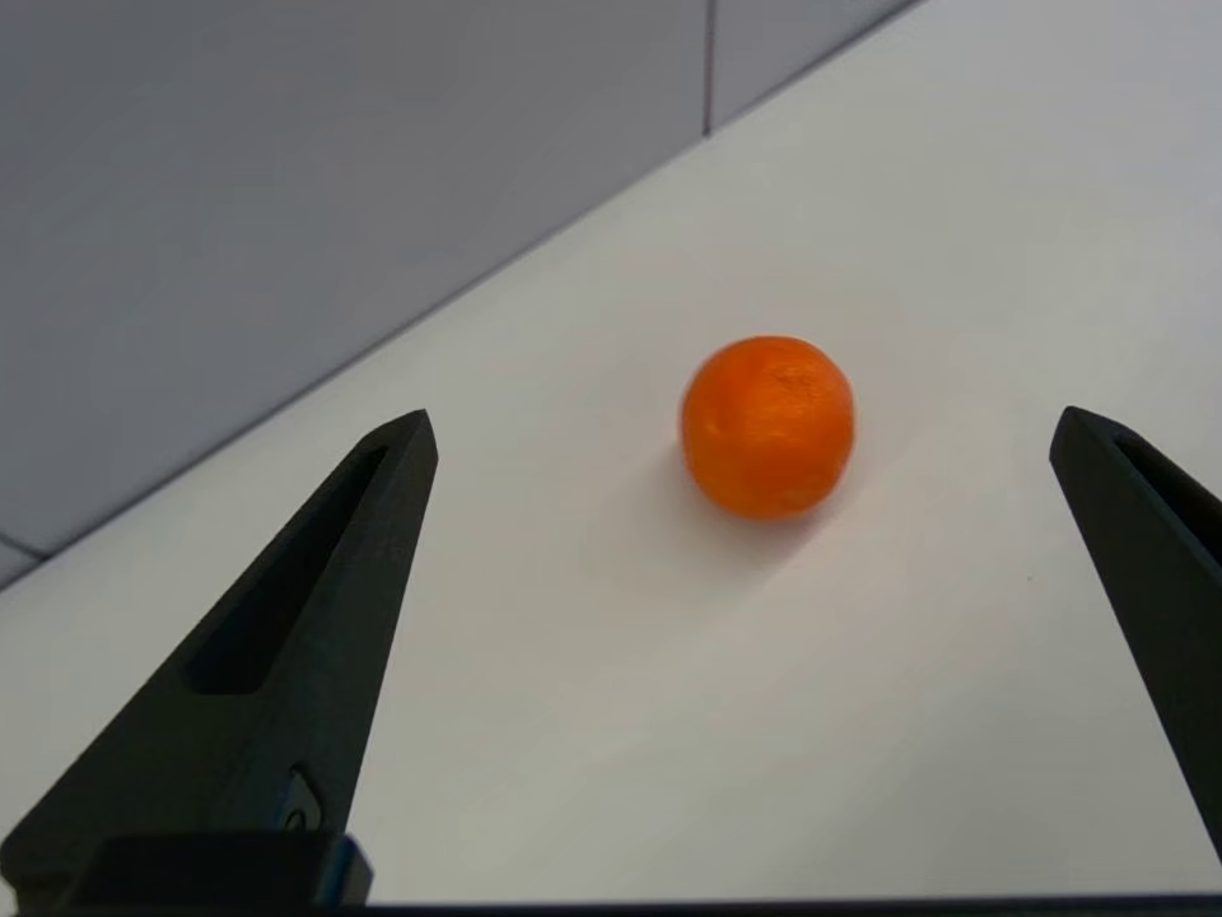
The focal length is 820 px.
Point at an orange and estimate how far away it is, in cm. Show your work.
Position in the image: (768, 427)
Edges: (766, 335), (766, 521)
Apparent size = 521 - 335 = 186 px
Real size ≈ 7.6 cm
Distance = focal length × real size / apparent size = 820 × 7.6 / 186 = 33.5 cm
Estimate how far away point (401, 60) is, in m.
0.327
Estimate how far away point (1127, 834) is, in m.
0.322
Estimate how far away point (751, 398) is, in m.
0.322
